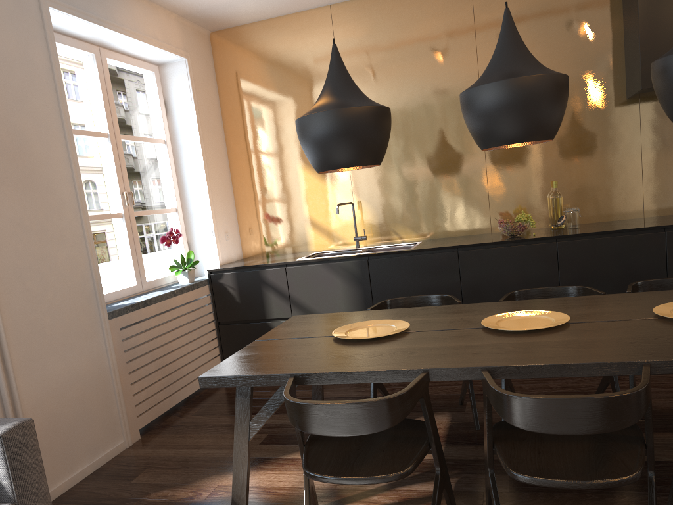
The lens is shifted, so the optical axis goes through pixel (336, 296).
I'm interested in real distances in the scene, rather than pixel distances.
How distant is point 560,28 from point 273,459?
139 inches

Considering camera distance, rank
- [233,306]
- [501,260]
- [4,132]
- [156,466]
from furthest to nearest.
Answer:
[233,306] → [501,260] → [156,466] → [4,132]

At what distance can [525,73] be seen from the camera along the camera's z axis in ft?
6.90

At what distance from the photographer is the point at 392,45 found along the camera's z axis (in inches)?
176

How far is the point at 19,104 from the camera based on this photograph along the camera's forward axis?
2.88 meters

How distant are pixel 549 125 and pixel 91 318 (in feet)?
8.34

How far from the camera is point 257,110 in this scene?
15.9 ft

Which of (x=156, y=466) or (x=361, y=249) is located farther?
(x=361, y=249)

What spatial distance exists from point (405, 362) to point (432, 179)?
2774 millimetres

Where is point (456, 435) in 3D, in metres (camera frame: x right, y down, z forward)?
(0.63, 0.73, 3.05)

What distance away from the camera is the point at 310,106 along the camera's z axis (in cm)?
473

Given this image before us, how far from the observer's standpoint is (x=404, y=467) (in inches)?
75.8

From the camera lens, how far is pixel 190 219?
469 cm

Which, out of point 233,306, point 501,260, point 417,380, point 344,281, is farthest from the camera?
point 233,306

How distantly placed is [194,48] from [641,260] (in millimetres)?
3615

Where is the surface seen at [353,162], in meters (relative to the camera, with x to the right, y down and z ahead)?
(0.07, -0.55, 2.38)

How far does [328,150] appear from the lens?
7.74 feet

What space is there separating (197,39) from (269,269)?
198 cm

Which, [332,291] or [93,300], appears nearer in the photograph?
[93,300]

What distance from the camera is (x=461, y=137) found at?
175 inches

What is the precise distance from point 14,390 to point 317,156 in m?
1.76

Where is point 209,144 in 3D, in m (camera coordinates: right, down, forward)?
(-1.03, -1.22, 4.71)

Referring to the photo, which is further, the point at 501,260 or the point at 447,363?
the point at 501,260
